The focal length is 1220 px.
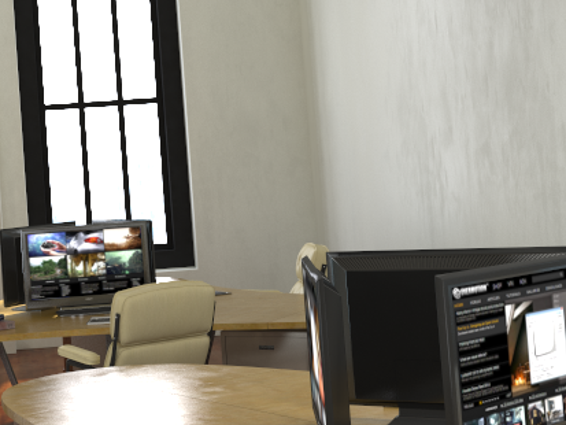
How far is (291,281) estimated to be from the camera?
11.9 metres

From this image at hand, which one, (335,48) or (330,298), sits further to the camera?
(335,48)

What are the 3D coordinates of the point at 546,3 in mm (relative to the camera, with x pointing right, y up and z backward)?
(1328, 1086, -6585)

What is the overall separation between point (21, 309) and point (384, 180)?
3.14 m

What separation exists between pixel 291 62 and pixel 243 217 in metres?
1.56

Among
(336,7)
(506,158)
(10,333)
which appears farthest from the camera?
(336,7)

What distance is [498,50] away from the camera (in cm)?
725

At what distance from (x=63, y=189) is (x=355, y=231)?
9.34 meters

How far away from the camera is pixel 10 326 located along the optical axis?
275 inches

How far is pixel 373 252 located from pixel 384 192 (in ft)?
18.2

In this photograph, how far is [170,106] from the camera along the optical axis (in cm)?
1185

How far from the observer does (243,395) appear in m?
4.67

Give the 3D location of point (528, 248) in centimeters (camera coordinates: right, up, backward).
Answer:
(73, -11, -395)

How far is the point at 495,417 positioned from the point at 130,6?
55.5 ft

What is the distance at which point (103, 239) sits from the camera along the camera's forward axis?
301 inches

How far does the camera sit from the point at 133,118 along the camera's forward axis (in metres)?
19.6

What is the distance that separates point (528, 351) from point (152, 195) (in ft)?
54.2

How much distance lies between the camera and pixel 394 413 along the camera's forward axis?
427 centimetres

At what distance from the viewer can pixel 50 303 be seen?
755cm

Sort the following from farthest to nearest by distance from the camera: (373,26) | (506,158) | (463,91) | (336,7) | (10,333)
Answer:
(336,7), (373,26), (463,91), (506,158), (10,333)

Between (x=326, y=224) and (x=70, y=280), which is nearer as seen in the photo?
(x=70, y=280)

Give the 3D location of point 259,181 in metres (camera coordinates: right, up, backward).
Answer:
(-0.24, 0.30, -11.86)

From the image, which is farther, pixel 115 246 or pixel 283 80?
pixel 283 80
